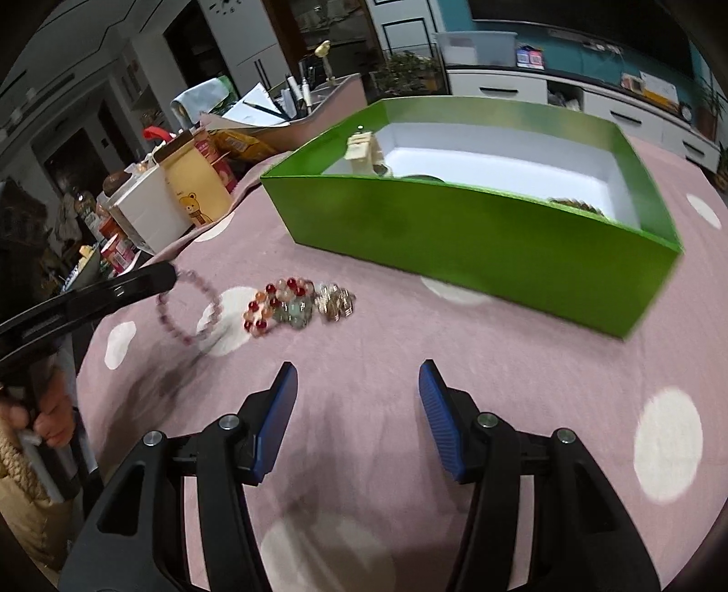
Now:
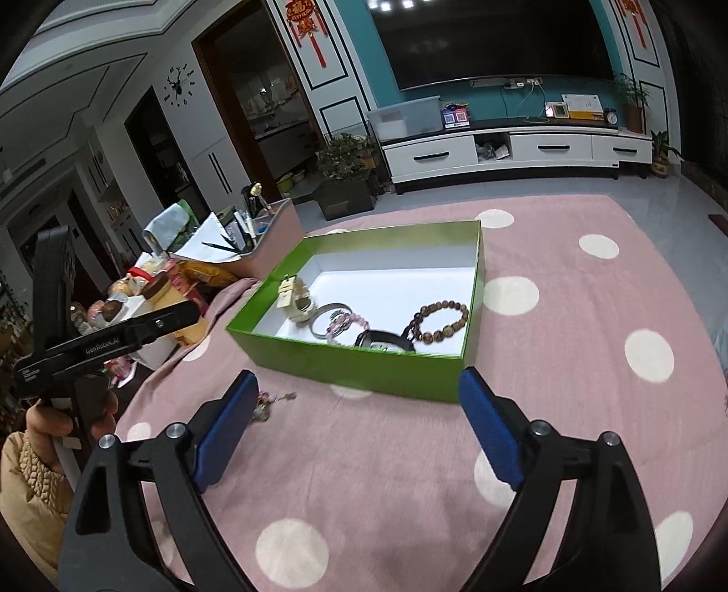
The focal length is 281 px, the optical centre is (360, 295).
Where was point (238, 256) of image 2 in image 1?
[286, 123]
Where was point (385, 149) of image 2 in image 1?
[449, 73]
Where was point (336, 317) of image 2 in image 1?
hidden
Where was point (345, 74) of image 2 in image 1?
out of view
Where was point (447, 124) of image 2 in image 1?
[520, 63]
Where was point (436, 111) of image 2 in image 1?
[509, 47]
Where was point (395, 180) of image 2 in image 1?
hidden
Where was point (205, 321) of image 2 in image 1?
[231, 197]
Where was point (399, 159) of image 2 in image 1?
[464, 86]
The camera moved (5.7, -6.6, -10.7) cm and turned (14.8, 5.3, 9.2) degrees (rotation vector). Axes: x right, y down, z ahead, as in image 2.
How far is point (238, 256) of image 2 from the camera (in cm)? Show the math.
In image 1: (286, 123)
Lens distortion: too large to triangulate
Estimated depth ≈ 51.5 cm
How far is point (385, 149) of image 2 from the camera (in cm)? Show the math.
In image 1: (449, 73)
Lens distortion: too large to triangulate
Estimated depth ≈ 165.1 cm
